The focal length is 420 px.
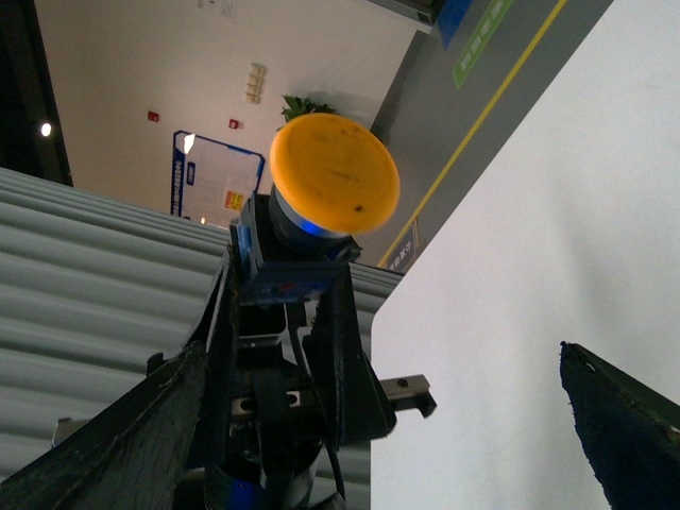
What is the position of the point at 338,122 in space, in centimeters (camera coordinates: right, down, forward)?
(-0.1, -3.8, 11.7)

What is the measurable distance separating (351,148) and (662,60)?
361 mm

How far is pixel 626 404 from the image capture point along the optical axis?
0.250 ft

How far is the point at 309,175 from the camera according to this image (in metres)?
0.11

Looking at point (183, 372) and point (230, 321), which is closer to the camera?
point (183, 372)

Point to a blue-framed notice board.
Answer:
(213,181)

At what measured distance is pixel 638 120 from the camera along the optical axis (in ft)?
1.13

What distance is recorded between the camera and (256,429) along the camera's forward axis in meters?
0.17

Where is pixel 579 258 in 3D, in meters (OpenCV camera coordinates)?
(0.210, -0.001, 0.370)

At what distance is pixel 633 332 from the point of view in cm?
30.2

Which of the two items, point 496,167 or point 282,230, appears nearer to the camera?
point 282,230

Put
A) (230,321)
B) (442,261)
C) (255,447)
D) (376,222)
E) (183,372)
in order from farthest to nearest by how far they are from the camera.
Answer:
(442,261) > (255,447) > (230,321) > (376,222) > (183,372)

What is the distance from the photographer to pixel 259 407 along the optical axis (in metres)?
0.17

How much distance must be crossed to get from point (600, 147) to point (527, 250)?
4.65 inches

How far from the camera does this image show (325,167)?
109 mm

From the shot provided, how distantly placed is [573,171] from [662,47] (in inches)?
4.50

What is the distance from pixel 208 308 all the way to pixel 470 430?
394mm

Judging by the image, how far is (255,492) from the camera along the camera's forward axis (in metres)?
0.17
